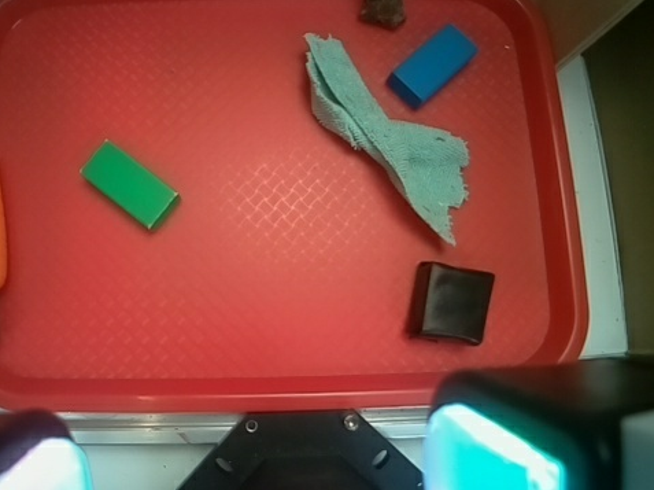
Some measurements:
Give a pixel on the tray, and its distance along the optical axis in inches. Don't guess: give n/a if it isn't shown. -> (255,374), 11 in
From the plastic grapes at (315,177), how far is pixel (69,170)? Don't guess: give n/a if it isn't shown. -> n/a
Give the depth of pixel (495,139) relative to the camera. -> 13 in or so.
Locate a green block and estimate the distance from the camera (inches). Don't guess: give n/a if it isn't shown. -> (129,184), 11 in
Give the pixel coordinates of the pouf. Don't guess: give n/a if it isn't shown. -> n/a
Is the gap between the camera and the blue block smaller than 10 in? Answer yes or no. Don't guess: give n/a if it isn't shown. -> No
